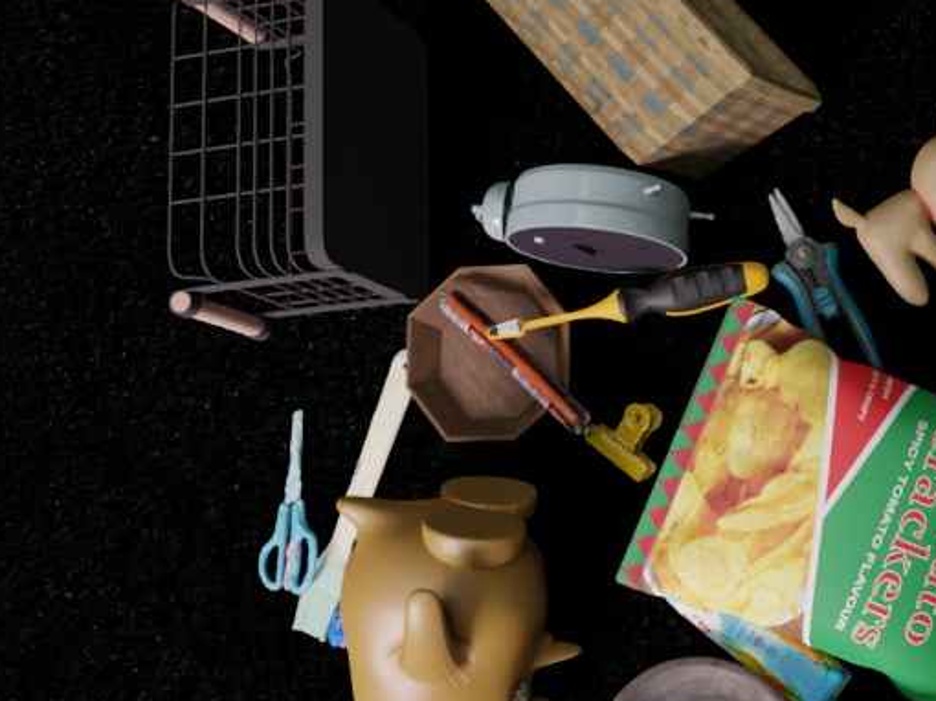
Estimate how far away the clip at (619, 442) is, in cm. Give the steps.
Opposite edges: (633, 403), (633, 481)
Real size parallel to the image plane ≈ 5.3 cm
Apparent size = 481 - 403 = 78 px
Focal length ≈ 1680 px
Depth = focal length * real size / apparent size = 1680 * 5.3 / 78 = 114.2 cm
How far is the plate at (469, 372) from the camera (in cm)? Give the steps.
Opposite edges: (487, 265), (487, 441)
Real size parallel to the image plane ≈ 12.5 cm
Apparent size = 441 - 265 = 176 px
Depth = focal length * real size / apparent size = 1680 * 12.5 / 176 = 119.3 cm
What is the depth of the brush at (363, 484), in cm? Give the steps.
Opposite edges: (398, 351), (317, 640)
Real size parallel to the image plane ≈ 21.6 cm
Apparent size = sqrt((398 - 317)^2 + (640 - 351)^2) = 300 px
Depth = focal length * real size / apparent size = 1680 * 21.6 / 300 = 121.0 cm
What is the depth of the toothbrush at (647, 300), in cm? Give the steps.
Opposite edges: (489, 331), (770, 275)
Real size parallel to the image plane ≈ 19.5 cm
Apparent size = sqrt((770 - 489)^2 + (331 - 275)^2) = 287 px
Depth = focal length * real size / apparent size = 1680 * 19.5 / 287 = 114.1 cm
